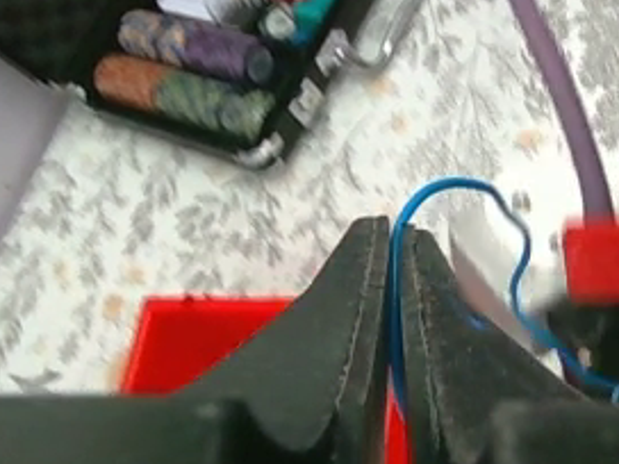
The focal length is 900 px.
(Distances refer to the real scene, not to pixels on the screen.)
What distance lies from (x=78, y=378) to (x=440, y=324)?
0.610 meters

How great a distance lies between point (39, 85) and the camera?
788 millimetres

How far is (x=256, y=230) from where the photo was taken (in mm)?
657

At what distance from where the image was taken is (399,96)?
648 millimetres

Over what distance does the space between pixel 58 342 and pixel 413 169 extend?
0.297m

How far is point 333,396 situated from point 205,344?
0.521 metres

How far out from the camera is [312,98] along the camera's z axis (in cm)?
65.5

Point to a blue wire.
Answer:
(442,185)

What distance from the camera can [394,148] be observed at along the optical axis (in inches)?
24.80

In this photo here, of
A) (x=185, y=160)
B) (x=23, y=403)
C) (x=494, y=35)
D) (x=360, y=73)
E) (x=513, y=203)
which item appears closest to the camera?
(x=23, y=403)

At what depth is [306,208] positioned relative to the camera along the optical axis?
645 mm

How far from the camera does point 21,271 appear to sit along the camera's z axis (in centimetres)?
74.9

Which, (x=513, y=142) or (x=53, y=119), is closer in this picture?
(x=513, y=142)

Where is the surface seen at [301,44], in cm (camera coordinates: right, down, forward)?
(-0.6, -14.5, 68.6)

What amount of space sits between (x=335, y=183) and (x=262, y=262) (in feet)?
0.249

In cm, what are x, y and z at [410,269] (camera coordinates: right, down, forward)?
(1.4, 0.5, 12.3)

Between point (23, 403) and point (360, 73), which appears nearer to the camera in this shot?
point (23, 403)

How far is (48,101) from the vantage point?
2.626ft
